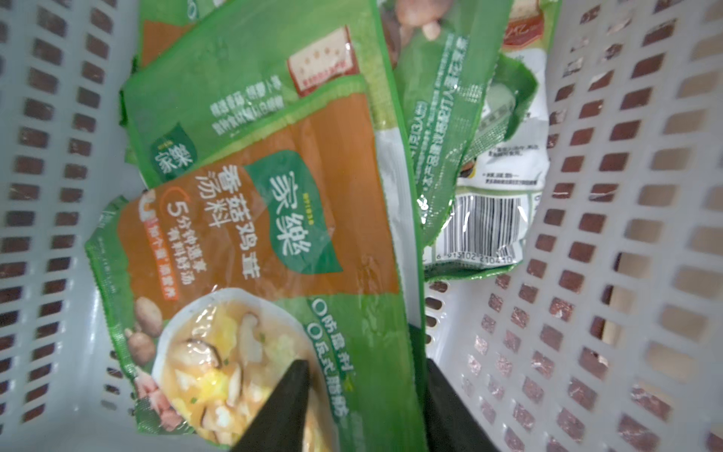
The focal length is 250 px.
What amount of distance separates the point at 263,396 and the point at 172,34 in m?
0.145

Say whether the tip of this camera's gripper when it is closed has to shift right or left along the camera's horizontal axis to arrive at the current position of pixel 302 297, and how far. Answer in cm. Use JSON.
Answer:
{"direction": "left", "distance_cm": 1.9}

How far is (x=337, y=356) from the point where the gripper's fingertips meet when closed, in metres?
0.023

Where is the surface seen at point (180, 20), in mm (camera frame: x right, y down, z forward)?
(-78, -83, 110)

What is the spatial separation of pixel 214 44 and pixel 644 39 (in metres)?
0.150

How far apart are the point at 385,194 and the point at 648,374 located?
3.41 inches

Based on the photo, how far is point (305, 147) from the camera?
0.077 metres

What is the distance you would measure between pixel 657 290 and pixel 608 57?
83 mm

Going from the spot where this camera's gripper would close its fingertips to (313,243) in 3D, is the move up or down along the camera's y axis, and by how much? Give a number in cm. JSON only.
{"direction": "up", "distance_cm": 4.5}

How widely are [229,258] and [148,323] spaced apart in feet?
0.158

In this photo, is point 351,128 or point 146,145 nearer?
point 351,128

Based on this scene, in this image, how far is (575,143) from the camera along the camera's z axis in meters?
0.102

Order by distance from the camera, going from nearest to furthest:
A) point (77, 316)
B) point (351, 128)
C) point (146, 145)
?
point (351, 128) < point (146, 145) < point (77, 316)

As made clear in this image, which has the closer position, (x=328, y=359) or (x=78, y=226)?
(x=328, y=359)

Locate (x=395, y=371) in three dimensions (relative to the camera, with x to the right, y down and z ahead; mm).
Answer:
(10, 39, 73)

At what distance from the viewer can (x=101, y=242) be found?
0.108m

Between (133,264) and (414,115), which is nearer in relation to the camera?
(414,115)

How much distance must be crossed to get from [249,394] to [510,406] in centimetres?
10.2

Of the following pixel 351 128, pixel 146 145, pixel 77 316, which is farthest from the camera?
pixel 77 316

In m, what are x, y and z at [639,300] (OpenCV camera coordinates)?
(0.082, 0.021, 0.075)

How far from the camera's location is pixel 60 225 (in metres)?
0.115

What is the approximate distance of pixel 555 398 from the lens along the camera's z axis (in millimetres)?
89

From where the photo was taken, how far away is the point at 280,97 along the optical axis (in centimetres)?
8.2

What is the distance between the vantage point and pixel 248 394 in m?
0.088

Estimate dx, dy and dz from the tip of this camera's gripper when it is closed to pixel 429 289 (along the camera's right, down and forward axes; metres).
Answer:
(0.037, -0.018, 0.043)

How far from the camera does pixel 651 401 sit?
6.8 cm

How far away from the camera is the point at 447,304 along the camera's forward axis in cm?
13.9
